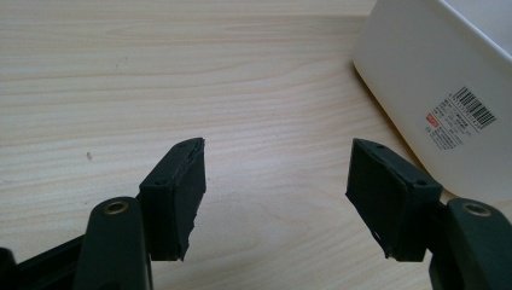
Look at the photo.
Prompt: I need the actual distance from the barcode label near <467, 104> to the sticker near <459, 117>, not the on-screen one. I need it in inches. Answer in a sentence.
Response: Taking depth into account, the barcode label near <467, 104> and the sticker near <459, 117> are 0.3 inches apart.

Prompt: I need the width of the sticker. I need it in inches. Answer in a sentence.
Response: The true width of the sticker is 1.4 inches.

